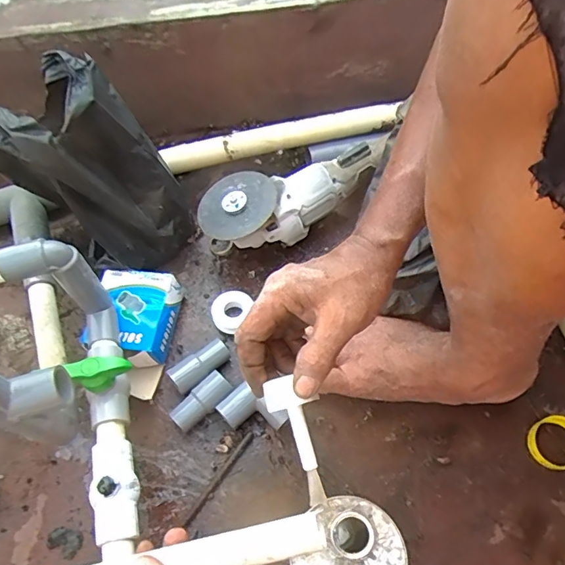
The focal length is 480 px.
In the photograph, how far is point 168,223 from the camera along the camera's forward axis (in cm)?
59.1

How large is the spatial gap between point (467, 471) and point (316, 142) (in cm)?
44.9

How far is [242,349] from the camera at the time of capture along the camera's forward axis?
37.0cm

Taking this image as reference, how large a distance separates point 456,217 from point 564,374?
37.5 cm

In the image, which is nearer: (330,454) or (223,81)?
(330,454)

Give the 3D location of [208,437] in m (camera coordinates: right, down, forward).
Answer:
(-0.084, 0.176, 0.528)

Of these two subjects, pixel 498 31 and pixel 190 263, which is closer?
pixel 498 31

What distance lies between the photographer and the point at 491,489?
1.653 ft

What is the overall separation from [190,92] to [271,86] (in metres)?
0.115

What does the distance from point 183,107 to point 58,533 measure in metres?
0.545

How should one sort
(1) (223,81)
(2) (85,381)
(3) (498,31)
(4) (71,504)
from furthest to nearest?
1. (1) (223,81)
2. (4) (71,504)
3. (2) (85,381)
4. (3) (498,31)

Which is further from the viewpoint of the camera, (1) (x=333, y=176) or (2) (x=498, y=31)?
(1) (x=333, y=176)

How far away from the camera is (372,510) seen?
1.360 ft

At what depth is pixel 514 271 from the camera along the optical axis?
10.96 inches

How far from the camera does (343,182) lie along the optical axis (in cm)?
59.6

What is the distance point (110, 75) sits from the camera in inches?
23.97

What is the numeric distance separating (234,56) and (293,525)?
551 mm

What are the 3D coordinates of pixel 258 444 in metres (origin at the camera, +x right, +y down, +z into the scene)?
(-0.027, 0.181, 0.521)

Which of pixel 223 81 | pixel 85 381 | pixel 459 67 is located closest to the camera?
pixel 459 67

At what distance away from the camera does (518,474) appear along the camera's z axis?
1.686 feet

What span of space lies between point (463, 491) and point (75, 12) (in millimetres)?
688

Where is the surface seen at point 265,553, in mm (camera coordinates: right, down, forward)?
(-12, 189, 319)

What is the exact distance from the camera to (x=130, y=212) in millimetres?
542
